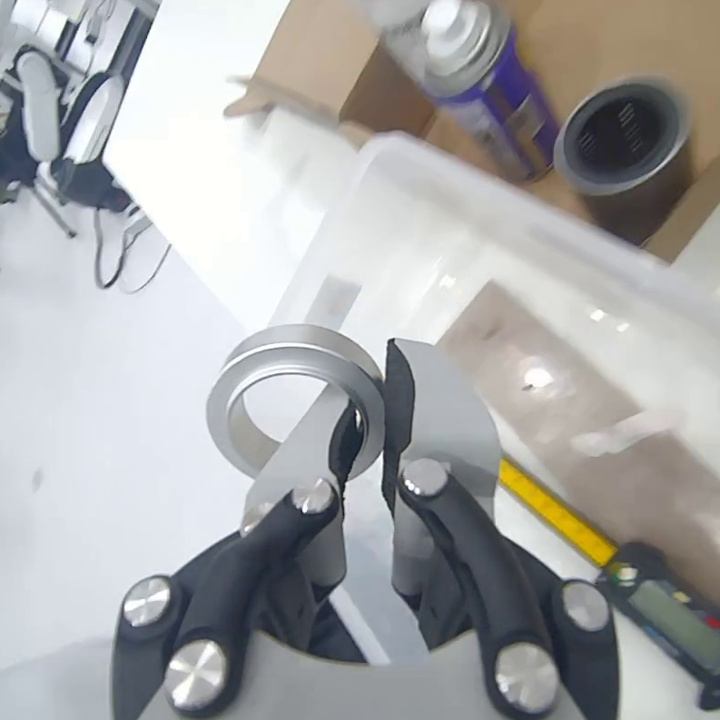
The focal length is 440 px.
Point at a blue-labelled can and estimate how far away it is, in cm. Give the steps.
Position in the image: (475, 73)
Opposite edges: (443, 108), (526, 68)
Size in the image = √((526 − 443)² + (108 − 68)²) = 92 px
Real size ≈ 4.1 cm
Depth = focal length × real size / size in the image = 440 × 4.1 / 92 = 19.6 cm
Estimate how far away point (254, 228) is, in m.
0.45
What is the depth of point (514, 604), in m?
0.06
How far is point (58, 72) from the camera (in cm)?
231.6
